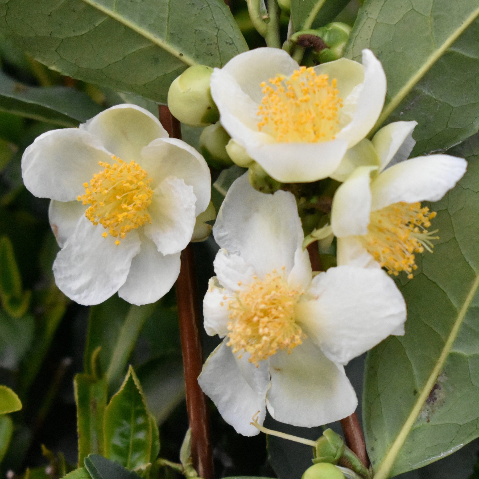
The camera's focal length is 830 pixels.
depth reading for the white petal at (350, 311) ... 4 in.
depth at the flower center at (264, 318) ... 5 in.
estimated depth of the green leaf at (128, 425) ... 5 in.
